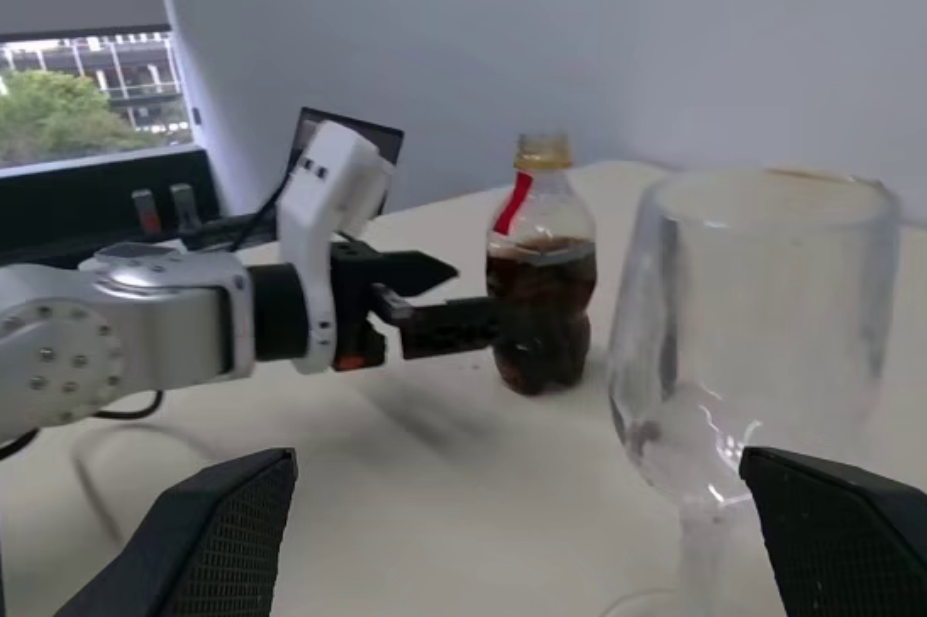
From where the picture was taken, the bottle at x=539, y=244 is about 36.0 cm away.
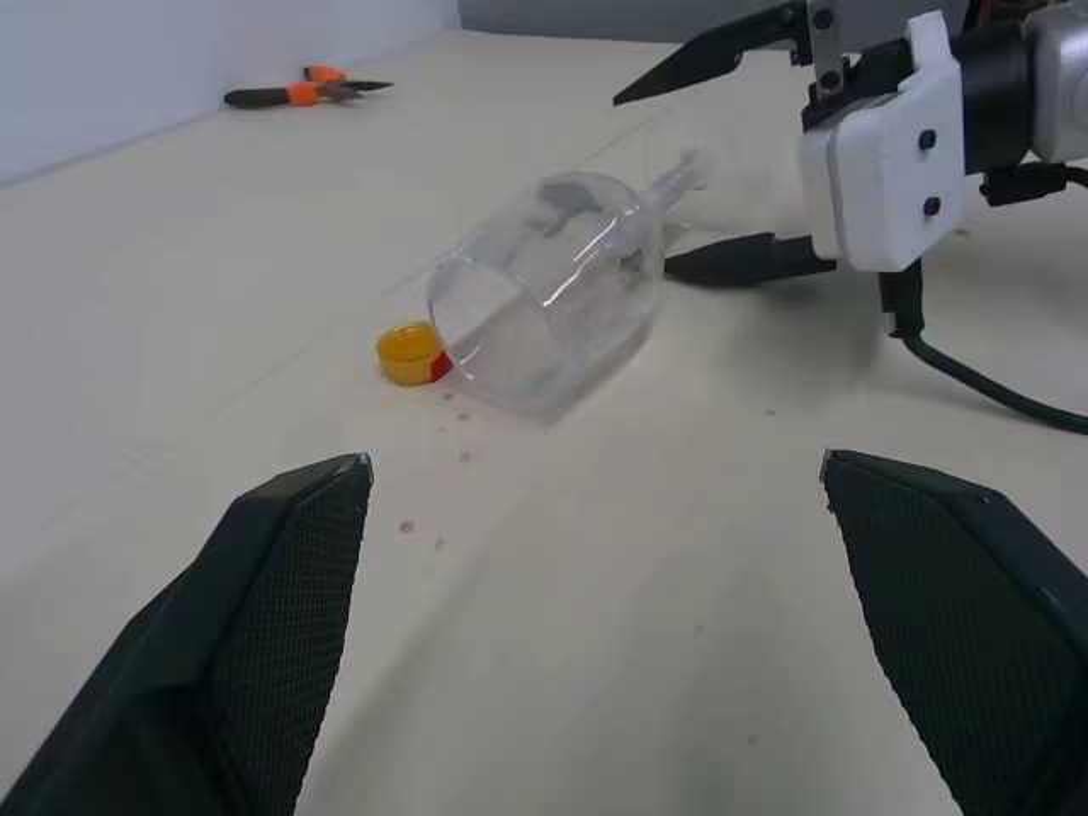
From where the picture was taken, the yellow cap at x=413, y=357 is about 26.5 cm away.
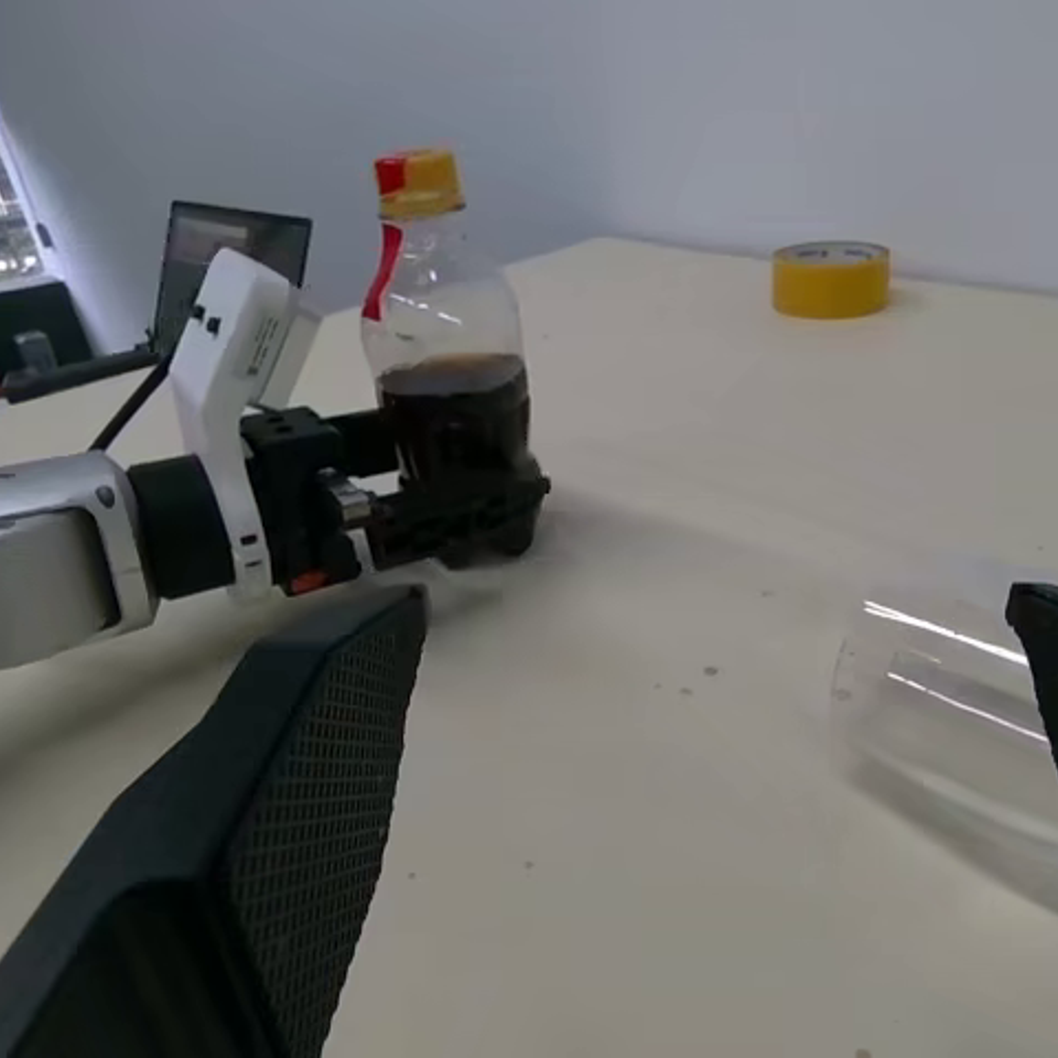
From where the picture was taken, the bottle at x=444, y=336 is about 32.1 cm away.
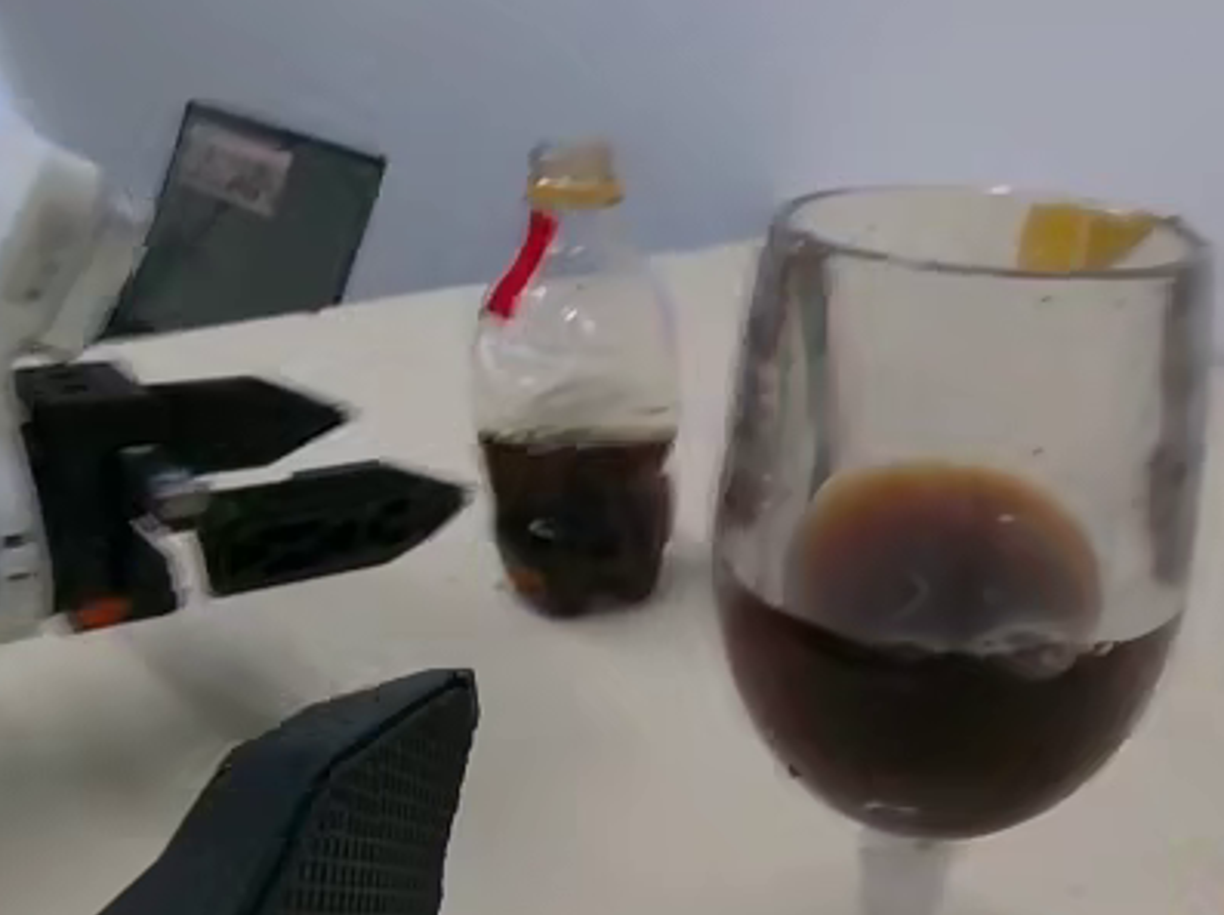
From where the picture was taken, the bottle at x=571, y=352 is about 34.9 cm away.
